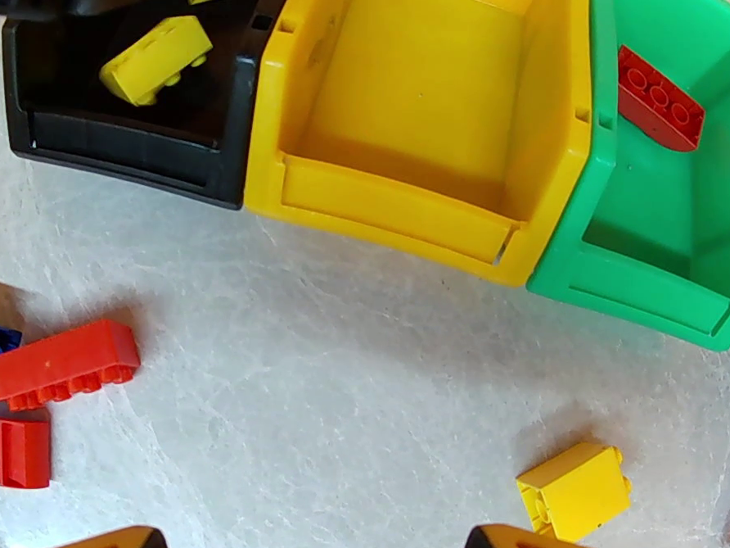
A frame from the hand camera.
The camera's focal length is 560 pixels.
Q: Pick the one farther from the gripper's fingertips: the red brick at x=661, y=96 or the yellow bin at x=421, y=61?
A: the red brick
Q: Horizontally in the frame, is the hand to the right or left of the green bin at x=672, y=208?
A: left
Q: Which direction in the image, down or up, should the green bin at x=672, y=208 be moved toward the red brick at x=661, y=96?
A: up
